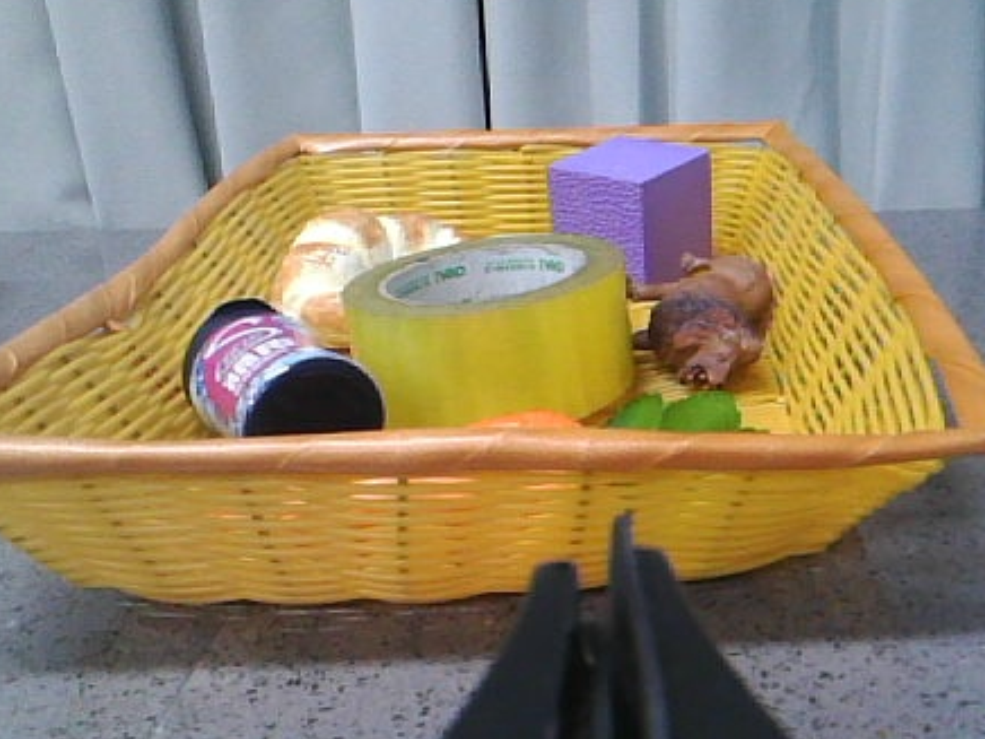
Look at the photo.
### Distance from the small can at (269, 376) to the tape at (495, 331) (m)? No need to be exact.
roughly 0.08 meters

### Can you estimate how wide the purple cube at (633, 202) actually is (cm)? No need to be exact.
roughly 8 centimeters

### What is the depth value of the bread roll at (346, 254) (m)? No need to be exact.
roughly 0.50 meters

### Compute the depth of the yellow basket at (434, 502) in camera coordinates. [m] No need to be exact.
roughly 0.27 meters

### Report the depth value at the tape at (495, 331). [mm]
roughly 385 millimeters

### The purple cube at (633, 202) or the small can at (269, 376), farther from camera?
the purple cube

